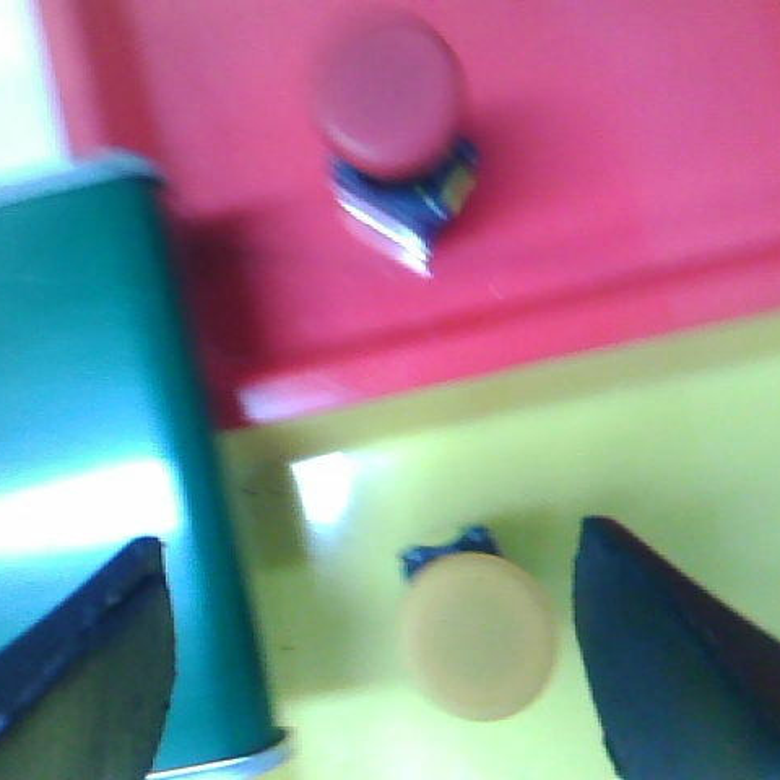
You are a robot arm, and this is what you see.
Verify: TCP axis passes within 46 mm of the red tray at (684, 171). Answer yes or no.
Answer: no
Are the gripper and the yellow button at (478, 629) aligned to within 30 mm? Answer yes or no.
Answer: no
What's the remaining forward stroke to the yellow tray at (732, 442), in millimeters? Leave out the unit.
Answer: 140
Relative to my gripper, is the yellow tray at (732, 442) on the left or the right?
Answer: right
Relative to the gripper's current aim, how far over and up or down is the red button at (389, 104), in millimeters?
Answer: right: 2 / up: 63
